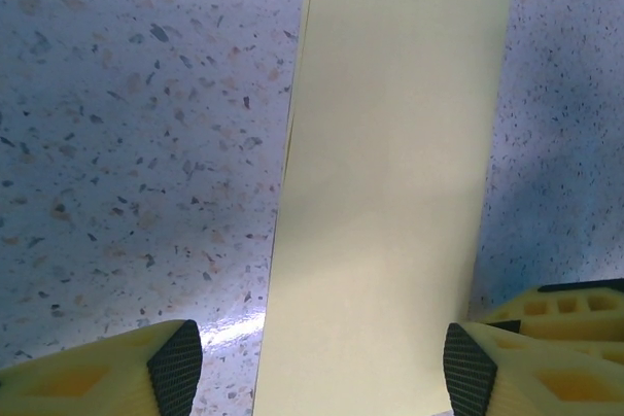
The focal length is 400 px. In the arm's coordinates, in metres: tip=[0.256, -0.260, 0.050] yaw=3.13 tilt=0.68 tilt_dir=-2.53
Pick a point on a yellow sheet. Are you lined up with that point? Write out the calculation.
Yellow sheet: pixel (396, 76)
Going straight down, the gripper lands at: (251, 292)
Gap right in the picture ≈ 0.058 m
Gap up in the picture ≈ 0.073 m
Picture right, in the arm's axes = (cos(yaw), sin(yaw)) = (cos(3.13), sin(3.13)) = (-1.000, 0.012)
Picture up, in the arm's axes = (-sin(yaw), cos(yaw)) = (-0.012, -1.000)
Move = gap right * picture right + gap up * picture up = 0.058 * (-1.000, 0.012) + 0.073 * (-0.012, -1.000) = (-0.059, -0.072) m
Goal = tip + move = (0.256, -0.260) + (-0.059, -0.072) = (0.197, -0.332) m
Distance to move = sqrt((-0.059)^2 + (-0.072)^2) = 0.093 m
Lined up (within 0.02 m)? 0.093 >= 0.02, so no
